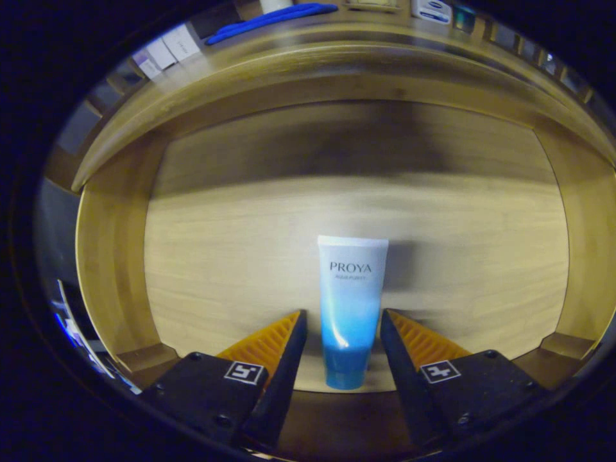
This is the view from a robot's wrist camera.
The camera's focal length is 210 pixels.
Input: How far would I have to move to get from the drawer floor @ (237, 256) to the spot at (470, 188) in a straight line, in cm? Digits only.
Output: 19
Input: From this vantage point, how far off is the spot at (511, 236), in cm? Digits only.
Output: 10
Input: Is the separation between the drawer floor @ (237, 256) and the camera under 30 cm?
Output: Yes
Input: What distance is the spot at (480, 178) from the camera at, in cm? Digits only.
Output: 12
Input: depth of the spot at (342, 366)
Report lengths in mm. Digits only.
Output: 103
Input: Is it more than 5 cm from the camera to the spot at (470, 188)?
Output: Yes
